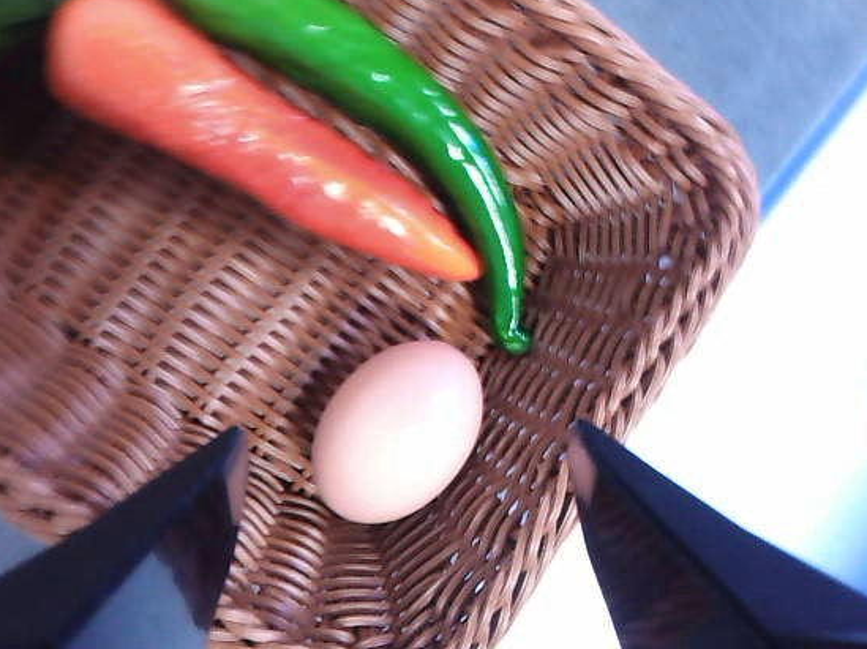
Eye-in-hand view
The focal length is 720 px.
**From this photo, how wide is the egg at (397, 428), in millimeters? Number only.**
59

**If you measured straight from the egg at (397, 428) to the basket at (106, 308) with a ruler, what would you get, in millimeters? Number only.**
104

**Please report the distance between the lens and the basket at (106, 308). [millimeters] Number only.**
233

